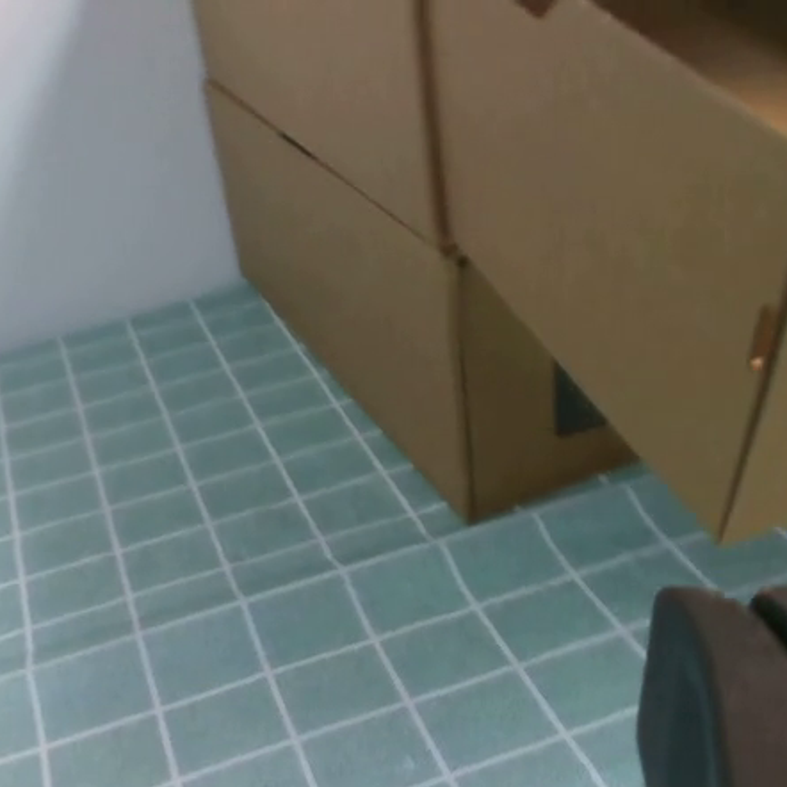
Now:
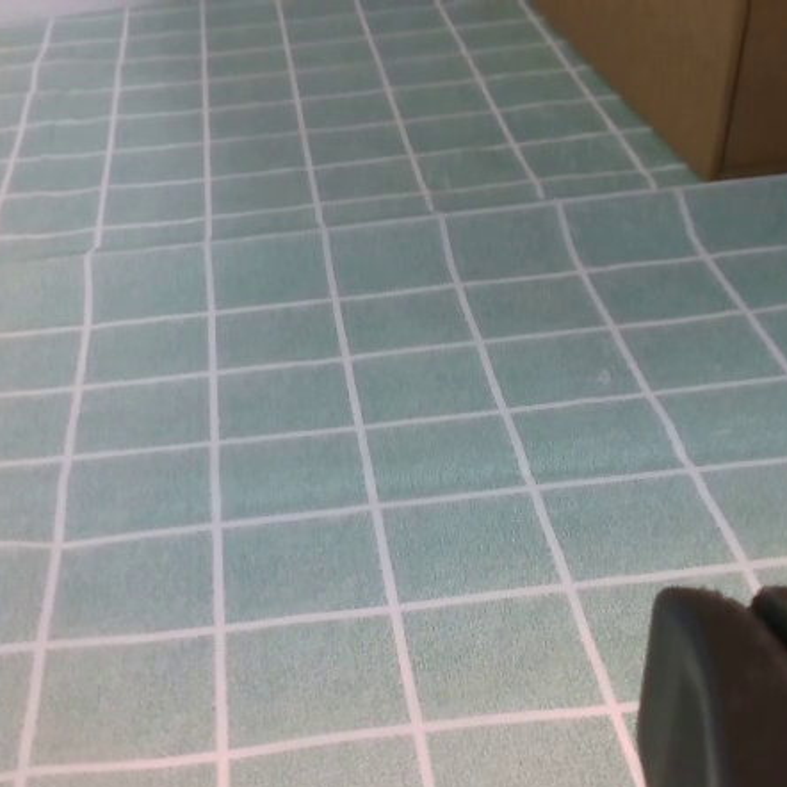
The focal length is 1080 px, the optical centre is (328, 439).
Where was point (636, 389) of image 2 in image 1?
[437, 772]
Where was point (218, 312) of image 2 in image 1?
[49, 745]
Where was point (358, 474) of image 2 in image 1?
out of view
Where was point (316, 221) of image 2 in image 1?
[130, 619]
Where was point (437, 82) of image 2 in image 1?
[222, 433]
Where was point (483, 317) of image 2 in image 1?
[295, 707]
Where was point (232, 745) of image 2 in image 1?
out of view
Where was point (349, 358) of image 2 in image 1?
[180, 780]
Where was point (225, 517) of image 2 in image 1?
out of view
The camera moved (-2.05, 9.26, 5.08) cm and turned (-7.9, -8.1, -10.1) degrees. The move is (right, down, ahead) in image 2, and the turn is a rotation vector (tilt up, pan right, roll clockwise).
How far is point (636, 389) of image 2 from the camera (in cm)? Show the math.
Same point in image 1: (437, 772)
Lens distortion: small
Without the rotation = (437, 772) rotated by (7.9, 8.1, 10.1) degrees = (541, 647)
Parallax in y = 647 - 389 = 258 px
Pixels from centre = 647 - 439 = 208 px
Depth = (focal length · move down - pixels from centre · move ahead) / parallax = (1080 · 9.26 - 208 · 5.08) / 258 = (10000.8 - 1056.64) / 258 = 8944.16 / 258 = 34.7 cm
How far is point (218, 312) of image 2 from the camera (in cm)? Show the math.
Same point in image 1: (49, 745)
Lens distortion: small
Without the rotation = (49, 745) rotated by (7.9, 8.1, 10.1) degrees = (178, 546)
Parallax in y = 546 - 312 = 234 px
Pixels from centre = 546 - 439 = 107 px
Depth = (focal length · move down - pixels from centre · move ahead) / parallax = (1080 · 9.26 - 107 · 5.08) / 234 = (10000.8 - 543.56) / 234 = 9457.24 / 234 = 40.4 cm
